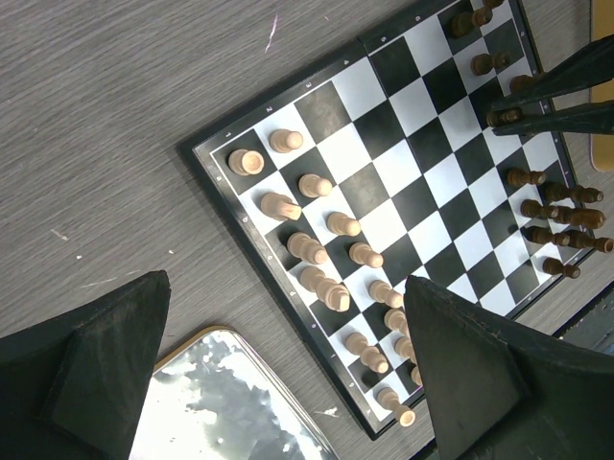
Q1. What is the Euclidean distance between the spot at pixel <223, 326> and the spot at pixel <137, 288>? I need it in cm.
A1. 18.1 centimetres

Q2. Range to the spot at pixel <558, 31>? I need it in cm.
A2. 36.4 centimetres

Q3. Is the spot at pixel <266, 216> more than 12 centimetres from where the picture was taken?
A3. yes

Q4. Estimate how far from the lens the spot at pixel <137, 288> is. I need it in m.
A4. 0.121 metres

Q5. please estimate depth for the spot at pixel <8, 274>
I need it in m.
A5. 0.241 metres

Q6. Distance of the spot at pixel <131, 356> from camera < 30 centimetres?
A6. yes

